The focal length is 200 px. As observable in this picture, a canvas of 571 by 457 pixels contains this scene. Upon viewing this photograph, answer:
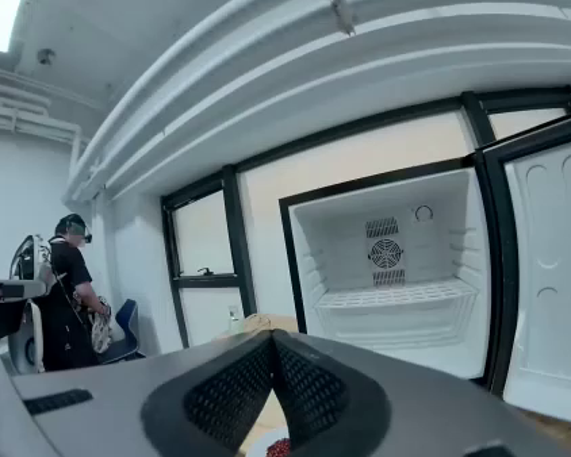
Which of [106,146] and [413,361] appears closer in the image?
[413,361]

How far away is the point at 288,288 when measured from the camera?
136.0cm

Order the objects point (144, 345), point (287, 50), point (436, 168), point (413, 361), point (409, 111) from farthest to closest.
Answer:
point (144, 345) > point (409, 111) > point (287, 50) > point (413, 361) > point (436, 168)

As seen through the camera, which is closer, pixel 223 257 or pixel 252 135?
pixel 252 135

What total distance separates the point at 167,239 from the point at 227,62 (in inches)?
65.35

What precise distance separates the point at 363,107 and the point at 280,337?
4.095ft

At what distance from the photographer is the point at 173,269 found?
6.000 feet

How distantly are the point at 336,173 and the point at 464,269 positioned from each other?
37.59 inches

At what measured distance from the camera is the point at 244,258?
145.7 centimetres

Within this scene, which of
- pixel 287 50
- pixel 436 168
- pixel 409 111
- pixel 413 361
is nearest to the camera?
pixel 436 168

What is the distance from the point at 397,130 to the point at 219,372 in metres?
1.363

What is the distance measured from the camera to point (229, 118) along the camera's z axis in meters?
1.234

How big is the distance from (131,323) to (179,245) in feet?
2.728

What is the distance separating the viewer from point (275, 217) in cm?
141.1

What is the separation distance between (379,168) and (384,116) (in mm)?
314

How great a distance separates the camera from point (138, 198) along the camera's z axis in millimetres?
1659

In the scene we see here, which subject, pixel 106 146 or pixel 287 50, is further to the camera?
pixel 106 146

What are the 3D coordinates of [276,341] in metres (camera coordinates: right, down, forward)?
(-0.004, 0.058, 0.097)

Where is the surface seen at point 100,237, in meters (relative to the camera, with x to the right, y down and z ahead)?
(-2.006, 0.090, 1.754)

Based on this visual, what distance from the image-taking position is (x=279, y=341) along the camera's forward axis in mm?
95

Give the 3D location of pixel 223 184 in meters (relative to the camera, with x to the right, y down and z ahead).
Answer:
(-0.472, -0.340, 1.517)

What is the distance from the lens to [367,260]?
0.568 m

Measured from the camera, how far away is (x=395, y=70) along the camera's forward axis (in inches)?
30.93
